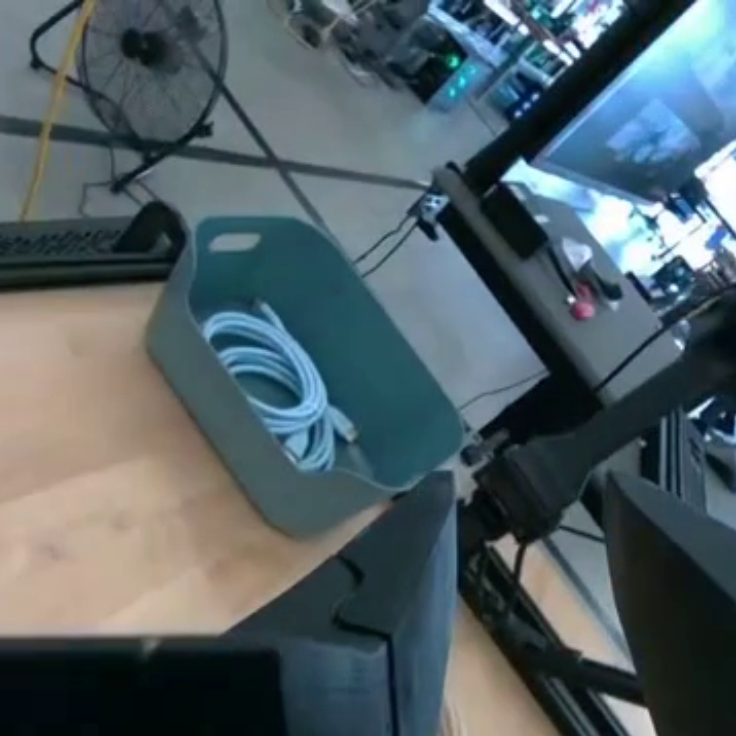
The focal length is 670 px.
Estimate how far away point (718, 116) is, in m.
1.144
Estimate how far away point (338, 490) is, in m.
0.515
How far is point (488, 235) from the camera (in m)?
0.966
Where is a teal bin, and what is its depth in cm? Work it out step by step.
Pixel: (288, 268)
Edge pixels: (202, 430), (377, 303)
Span in pixels = √((377 − 202)² + (430 − 303)²) = 216 px
Physical span ≈ 20.1 cm
Depth = focal length × physical span ÷ span in pixels = 670 × 20.1 ÷ 216 = 62.3 cm
